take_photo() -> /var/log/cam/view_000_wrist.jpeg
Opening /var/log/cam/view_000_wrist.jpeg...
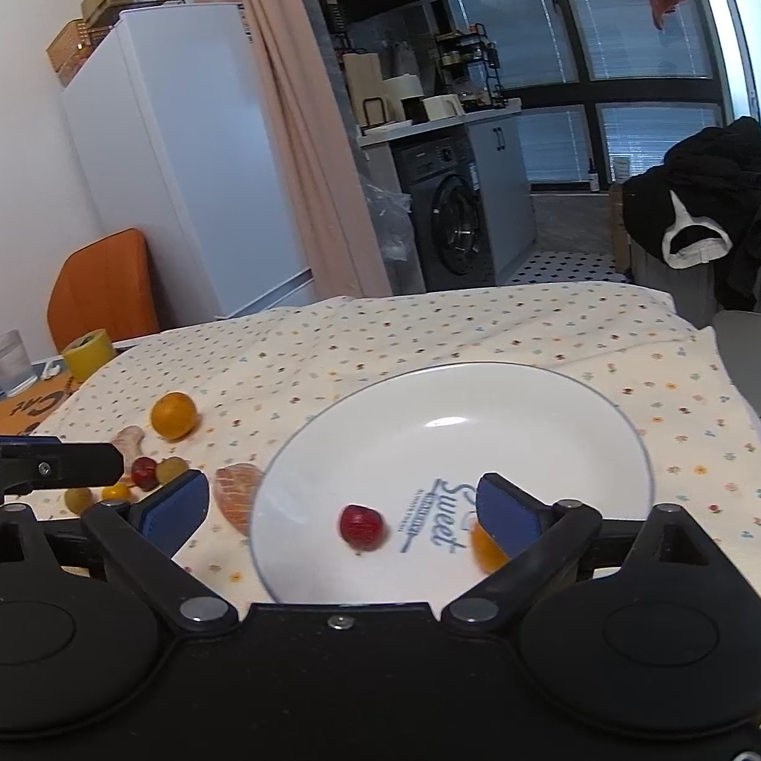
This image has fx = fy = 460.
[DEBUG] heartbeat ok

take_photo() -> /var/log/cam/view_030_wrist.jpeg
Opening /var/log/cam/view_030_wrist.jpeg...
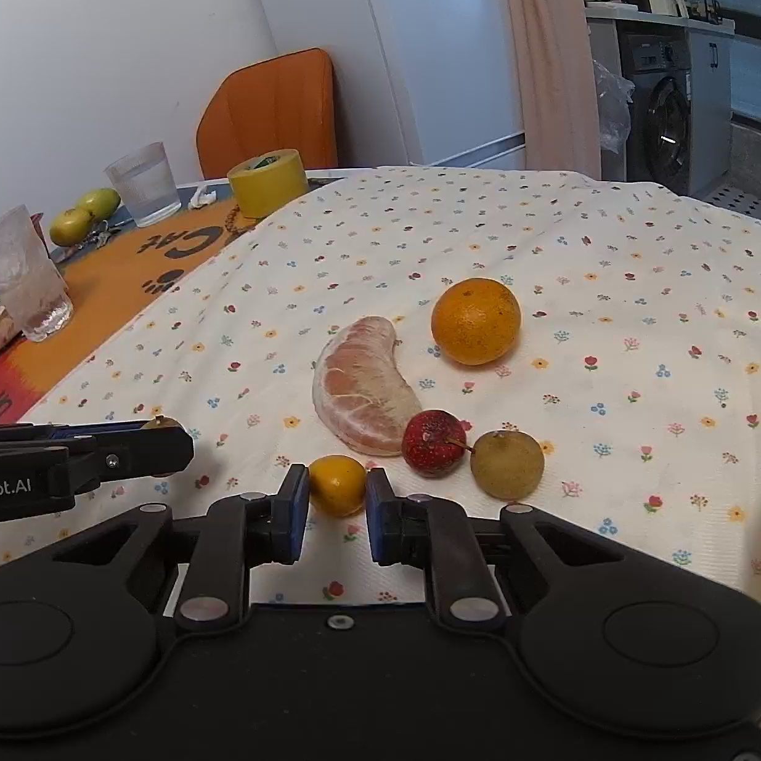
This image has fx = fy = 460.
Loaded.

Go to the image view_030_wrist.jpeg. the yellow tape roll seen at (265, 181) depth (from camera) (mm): 433
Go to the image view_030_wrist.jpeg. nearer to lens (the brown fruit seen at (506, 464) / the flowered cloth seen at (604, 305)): brown fruit
